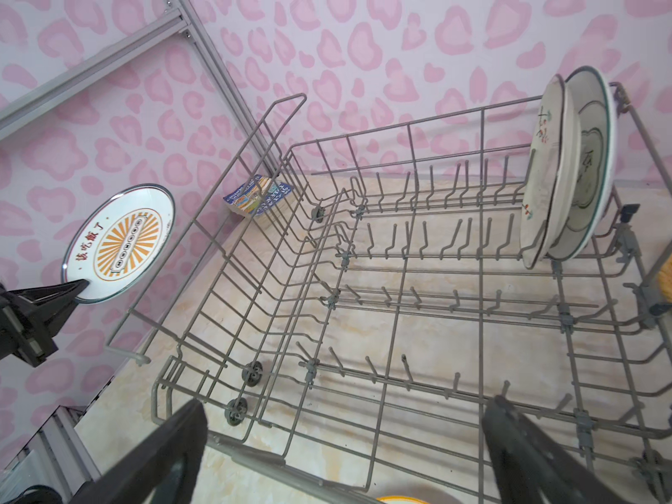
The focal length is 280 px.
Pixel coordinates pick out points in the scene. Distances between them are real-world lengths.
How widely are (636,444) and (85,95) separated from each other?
93.0 cm

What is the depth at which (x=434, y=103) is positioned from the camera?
525mm

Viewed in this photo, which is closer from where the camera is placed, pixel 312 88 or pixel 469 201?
pixel 469 201

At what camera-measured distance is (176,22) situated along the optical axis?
617mm

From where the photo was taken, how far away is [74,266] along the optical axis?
1.507ft

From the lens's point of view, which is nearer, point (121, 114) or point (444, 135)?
point (444, 135)

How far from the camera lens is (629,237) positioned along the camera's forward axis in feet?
0.992

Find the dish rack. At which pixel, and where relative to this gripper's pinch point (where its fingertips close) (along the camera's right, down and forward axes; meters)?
(482, 270), offset (0.217, -0.025, 0.320)

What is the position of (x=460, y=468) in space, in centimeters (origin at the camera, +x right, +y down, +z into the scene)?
(13.6, 22.1, 30.2)

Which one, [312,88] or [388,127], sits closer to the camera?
[388,127]

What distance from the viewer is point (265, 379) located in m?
0.454

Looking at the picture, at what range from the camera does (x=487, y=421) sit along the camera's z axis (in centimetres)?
8.7

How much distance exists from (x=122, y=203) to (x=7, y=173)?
18.2 centimetres

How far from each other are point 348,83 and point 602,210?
490mm

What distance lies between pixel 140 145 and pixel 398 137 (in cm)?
56.7

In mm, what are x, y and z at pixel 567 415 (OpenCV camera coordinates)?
(238, 157, 283)

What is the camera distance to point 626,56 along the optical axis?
0.359 metres

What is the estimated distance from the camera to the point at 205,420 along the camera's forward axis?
0.099 metres
